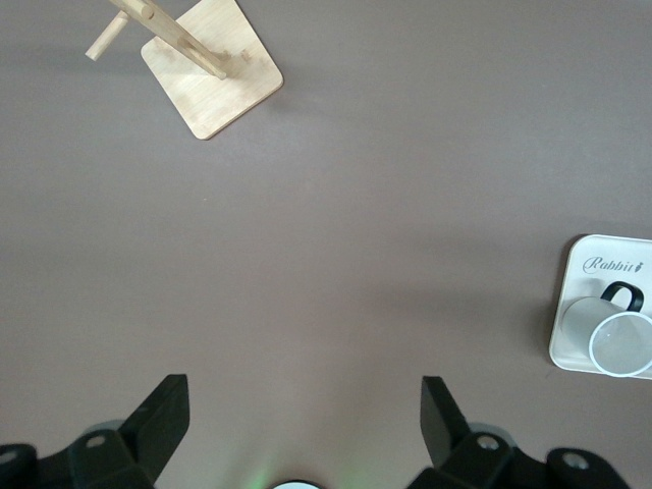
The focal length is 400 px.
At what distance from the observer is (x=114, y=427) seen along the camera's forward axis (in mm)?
116

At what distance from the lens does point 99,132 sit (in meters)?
0.618

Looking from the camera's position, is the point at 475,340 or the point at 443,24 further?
the point at 475,340

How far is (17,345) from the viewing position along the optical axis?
0.690 metres

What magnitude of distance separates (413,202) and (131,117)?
45.6 centimetres

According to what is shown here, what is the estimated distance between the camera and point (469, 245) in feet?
2.011

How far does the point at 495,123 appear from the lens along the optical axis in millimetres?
580

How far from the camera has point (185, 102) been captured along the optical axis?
59.2 centimetres

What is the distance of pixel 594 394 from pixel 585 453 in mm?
687

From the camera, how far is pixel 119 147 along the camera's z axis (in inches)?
24.41

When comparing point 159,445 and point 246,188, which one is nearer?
point 159,445

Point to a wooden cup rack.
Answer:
(204,72)

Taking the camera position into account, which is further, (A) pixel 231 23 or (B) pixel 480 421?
(B) pixel 480 421

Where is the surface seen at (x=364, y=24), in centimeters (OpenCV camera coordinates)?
(5.1, -32.4, 56.8)

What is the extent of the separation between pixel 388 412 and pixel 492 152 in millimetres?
453

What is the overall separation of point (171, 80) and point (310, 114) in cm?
21.4

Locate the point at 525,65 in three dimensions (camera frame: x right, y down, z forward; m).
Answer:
(0.282, -0.264, 0.564)

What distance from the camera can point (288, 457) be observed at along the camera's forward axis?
27.37 inches
